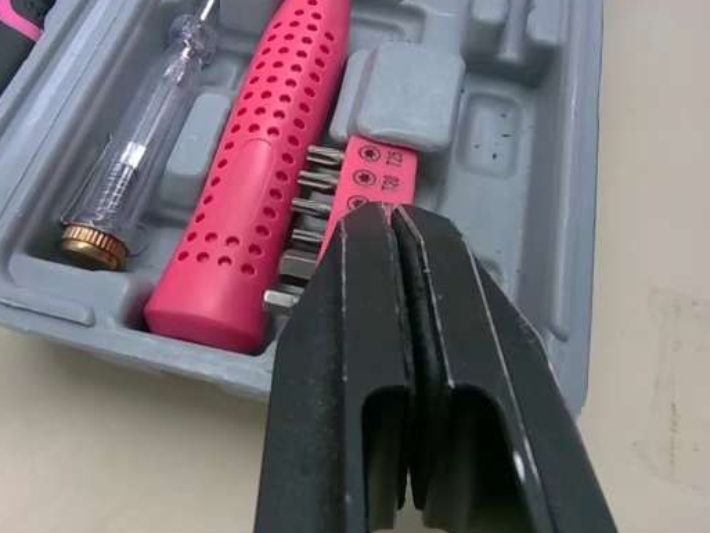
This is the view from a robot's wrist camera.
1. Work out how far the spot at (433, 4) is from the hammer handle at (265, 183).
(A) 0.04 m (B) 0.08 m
(B) 0.08 m
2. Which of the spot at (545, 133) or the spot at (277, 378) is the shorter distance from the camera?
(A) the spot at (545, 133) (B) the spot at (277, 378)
(B) the spot at (277, 378)
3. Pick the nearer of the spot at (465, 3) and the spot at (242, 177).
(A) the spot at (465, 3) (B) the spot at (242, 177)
(B) the spot at (242, 177)
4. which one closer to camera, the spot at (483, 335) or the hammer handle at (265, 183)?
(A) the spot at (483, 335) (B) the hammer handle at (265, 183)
(A) the spot at (483, 335)
